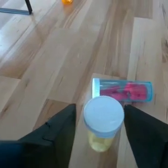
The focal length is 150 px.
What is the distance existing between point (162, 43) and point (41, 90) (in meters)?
0.190

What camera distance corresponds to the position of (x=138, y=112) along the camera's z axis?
8.9 centimetres

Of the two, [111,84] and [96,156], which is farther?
[111,84]

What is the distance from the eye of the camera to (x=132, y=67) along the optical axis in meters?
0.201

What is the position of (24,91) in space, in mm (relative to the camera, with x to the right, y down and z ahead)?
(-73, 9, 187)

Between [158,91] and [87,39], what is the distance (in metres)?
0.130

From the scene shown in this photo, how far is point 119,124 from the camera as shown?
0.093 meters

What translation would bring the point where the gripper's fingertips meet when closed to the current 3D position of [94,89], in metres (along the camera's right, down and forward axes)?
(-0.002, -0.014, 0.050)

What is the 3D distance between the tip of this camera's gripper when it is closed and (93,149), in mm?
53

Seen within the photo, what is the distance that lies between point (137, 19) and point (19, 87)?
227 mm

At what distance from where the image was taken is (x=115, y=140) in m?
0.147

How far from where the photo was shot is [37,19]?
0.283 meters

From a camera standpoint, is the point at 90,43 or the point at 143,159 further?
the point at 90,43

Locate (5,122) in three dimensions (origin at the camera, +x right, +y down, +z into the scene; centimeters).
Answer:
(-8.5, 4.2, 16.4)

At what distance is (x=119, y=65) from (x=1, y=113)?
0.155 meters

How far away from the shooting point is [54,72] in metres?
0.203

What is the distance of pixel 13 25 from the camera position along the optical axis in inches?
10.79

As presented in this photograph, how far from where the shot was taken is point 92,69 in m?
0.203

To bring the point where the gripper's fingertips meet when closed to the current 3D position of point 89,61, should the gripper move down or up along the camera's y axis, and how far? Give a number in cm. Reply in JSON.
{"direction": "up", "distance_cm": 5.1}

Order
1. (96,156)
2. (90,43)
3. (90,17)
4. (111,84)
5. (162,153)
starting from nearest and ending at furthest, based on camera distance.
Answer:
(162,153)
(96,156)
(111,84)
(90,43)
(90,17)

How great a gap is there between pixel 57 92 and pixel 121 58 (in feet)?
0.330

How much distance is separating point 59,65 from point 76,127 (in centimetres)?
9.2

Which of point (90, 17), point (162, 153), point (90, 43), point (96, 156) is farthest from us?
point (90, 17)

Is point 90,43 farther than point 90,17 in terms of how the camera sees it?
No

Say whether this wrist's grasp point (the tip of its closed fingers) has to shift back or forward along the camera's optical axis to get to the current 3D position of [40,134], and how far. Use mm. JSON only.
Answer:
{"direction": "back", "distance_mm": 46}

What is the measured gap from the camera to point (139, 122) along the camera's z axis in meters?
0.080

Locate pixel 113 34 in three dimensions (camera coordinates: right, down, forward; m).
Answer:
(0.049, -0.080, 0.245)
